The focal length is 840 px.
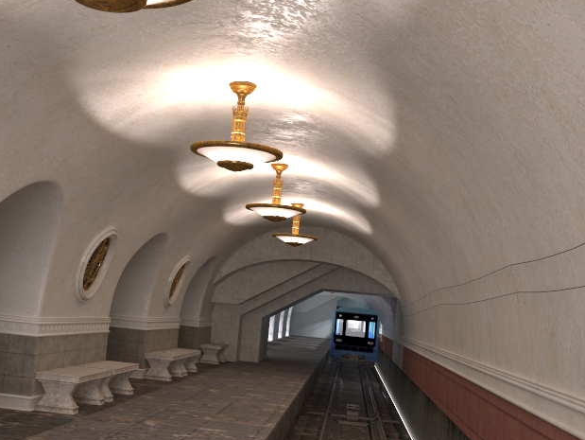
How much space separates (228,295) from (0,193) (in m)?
15.9

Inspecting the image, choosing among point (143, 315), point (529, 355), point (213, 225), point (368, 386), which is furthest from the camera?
point (368, 386)

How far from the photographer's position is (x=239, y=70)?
8.61 m

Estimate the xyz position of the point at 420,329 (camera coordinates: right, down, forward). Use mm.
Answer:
(2722, 2355, 18242)

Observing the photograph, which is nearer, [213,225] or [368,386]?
[213,225]

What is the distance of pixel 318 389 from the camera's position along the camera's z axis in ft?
98.5

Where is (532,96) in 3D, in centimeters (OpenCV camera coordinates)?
(135, -69, 489)

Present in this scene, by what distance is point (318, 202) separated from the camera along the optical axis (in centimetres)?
1793

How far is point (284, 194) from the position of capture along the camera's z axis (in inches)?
682

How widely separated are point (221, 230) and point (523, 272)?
503 inches

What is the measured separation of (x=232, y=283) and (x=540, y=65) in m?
20.2

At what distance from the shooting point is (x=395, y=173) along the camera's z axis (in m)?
10.6

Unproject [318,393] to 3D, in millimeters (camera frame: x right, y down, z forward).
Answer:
(887, 5874, 28544)

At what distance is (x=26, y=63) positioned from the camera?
7016 mm

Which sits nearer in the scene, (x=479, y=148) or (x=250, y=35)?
(x=479, y=148)

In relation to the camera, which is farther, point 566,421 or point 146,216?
point 146,216

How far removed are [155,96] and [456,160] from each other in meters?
3.47

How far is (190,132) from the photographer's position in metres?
11.0

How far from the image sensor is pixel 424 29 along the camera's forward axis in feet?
18.2

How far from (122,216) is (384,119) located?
5510 millimetres

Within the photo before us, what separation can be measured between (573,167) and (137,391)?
10892 millimetres

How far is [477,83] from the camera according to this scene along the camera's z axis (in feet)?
18.4

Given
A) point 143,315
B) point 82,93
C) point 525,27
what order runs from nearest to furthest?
1. point 525,27
2. point 82,93
3. point 143,315
